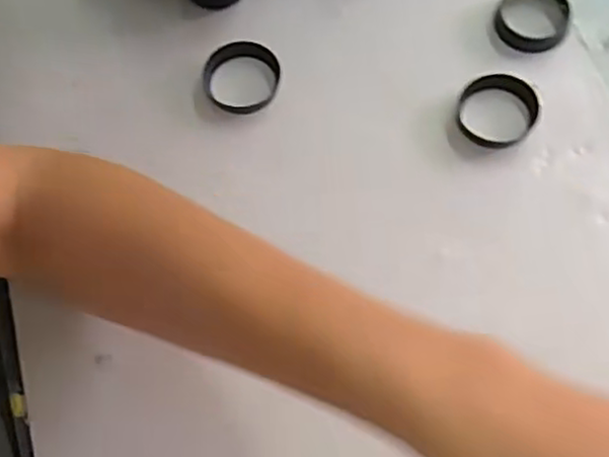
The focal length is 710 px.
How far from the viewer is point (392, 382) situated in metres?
0.21

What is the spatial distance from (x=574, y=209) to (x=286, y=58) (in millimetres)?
182

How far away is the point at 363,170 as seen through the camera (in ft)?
1.29

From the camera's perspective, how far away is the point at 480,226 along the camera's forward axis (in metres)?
0.37

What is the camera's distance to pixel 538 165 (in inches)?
15.06

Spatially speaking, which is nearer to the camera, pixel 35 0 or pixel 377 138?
pixel 377 138

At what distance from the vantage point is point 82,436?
0.34 m

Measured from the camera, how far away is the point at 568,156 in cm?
38.3

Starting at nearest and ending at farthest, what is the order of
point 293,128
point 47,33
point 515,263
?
1. point 515,263
2. point 293,128
3. point 47,33

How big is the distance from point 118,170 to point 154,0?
177 millimetres

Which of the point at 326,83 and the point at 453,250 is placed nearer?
the point at 453,250

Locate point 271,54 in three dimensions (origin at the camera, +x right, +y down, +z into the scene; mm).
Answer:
(-19, -101, 413)

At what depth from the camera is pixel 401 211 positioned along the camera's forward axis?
0.38 metres

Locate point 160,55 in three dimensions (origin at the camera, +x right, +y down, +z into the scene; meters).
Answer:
(-0.086, -0.104, 0.424)

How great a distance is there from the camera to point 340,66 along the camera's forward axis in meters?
0.41

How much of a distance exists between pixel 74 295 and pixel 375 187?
169mm

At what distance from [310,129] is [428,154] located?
0.07 meters

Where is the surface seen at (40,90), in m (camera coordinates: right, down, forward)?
(-0.157, -0.082, 0.423)

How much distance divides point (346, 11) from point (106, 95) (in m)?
0.15

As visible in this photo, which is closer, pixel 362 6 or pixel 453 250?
pixel 453 250

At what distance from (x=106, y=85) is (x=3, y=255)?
6.15 inches

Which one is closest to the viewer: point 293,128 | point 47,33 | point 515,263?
point 515,263

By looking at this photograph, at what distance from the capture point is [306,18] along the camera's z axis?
42.7 cm
